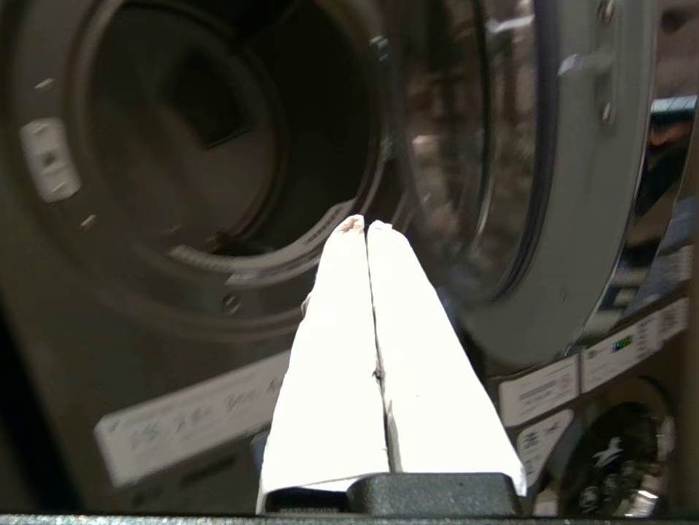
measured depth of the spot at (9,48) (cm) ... 46
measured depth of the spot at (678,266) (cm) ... 116
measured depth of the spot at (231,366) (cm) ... 63
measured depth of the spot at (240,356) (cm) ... 64
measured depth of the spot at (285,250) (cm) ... 70
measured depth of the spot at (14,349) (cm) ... 51
